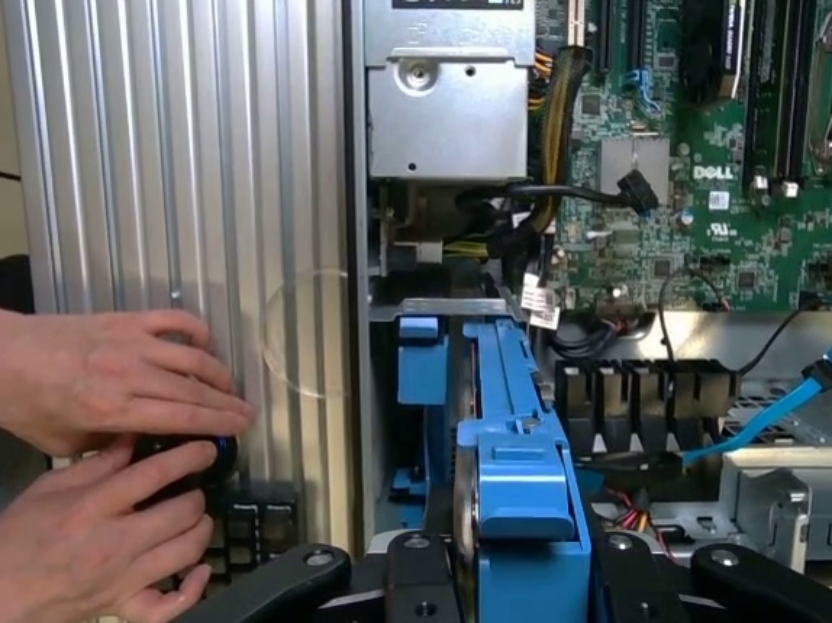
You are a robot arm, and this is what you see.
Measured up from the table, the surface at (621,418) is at 9.3 centimetres.
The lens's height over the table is 39.9 centimetres.
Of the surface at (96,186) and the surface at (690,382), the surface at (96,186) is lower.
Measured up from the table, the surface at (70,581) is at 11.1 centimetres.
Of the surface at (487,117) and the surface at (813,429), the surface at (813,429) is lower.
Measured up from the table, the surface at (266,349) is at 0.0 centimetres.
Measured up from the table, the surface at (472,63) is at 16.8 centimetres.
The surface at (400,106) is 16.8 centimetres above the table.
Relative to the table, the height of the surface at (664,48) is 1.8 centimetres.
